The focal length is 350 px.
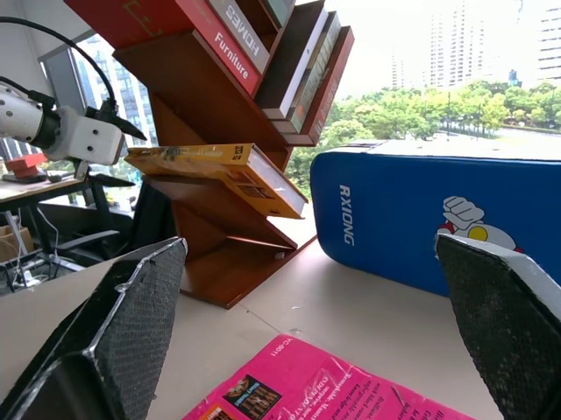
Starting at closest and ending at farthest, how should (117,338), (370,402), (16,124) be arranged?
(117,338) < (370,402) < (16,124)

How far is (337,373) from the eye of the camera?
0.273m

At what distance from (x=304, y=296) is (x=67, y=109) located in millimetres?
354

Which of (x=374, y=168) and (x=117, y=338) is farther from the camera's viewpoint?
(x=374, y=168)

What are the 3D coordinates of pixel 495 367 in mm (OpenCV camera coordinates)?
(48, 34, 74)

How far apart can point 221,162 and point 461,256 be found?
0.308 meters

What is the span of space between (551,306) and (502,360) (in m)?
0.018

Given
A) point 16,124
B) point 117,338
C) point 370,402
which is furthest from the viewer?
point 16,124

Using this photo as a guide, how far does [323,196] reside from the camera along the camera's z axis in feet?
1.485

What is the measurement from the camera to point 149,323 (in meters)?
0.075

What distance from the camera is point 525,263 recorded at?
7.2 centimetres

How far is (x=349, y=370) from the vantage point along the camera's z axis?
274mm

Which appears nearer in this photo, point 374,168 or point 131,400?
point 131,400

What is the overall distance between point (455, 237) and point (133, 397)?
0.279ft

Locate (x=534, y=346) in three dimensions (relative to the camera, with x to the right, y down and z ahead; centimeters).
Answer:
(4.7, 2.5, 6.1)

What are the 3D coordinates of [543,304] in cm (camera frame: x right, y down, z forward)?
(4.8, 1.7, 6.1)

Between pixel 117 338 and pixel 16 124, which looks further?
pixel 16 124

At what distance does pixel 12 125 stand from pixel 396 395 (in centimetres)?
43.4

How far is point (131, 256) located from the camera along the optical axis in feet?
0.254

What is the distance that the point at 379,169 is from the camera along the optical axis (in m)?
0.377

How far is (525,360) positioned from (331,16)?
1.957 feet

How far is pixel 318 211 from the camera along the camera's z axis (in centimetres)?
47.0

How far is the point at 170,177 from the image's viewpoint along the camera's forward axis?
47.7 centimetres
